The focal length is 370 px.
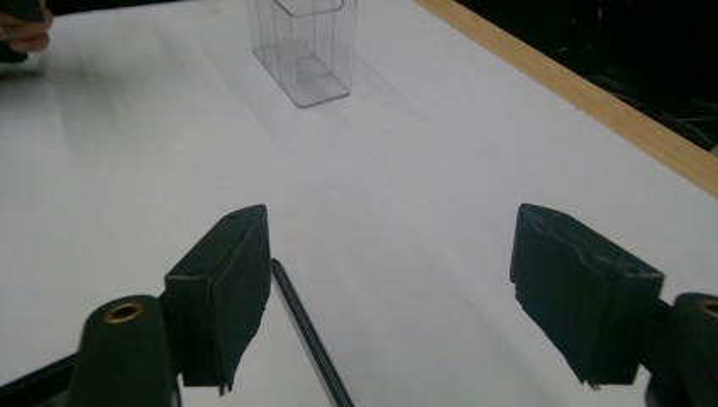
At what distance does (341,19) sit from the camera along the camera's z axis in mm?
306

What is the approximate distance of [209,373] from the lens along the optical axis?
66mm

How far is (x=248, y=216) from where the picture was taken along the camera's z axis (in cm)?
8.6

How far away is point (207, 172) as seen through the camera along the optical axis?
0.29 meters

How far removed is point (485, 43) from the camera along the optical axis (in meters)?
0.50

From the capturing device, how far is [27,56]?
0.37 metres

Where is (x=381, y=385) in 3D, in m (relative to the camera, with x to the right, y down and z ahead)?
(0.013, 0.098, 0.198)

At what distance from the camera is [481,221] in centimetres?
27.7

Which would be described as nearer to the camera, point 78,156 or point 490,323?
point 490,323

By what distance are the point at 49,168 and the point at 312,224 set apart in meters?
0.21

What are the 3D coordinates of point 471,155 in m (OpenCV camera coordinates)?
(0.100, -0.042, 0.325)

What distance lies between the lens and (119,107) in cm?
32.8

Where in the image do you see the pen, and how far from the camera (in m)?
(309,340), 0.210 m

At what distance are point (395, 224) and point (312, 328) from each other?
0.10 meters

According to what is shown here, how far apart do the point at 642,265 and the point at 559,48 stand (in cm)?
174.3

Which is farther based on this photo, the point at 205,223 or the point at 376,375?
the point at 205,223

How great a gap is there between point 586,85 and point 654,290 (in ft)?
1.58

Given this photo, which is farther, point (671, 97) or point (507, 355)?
point (671, 97)
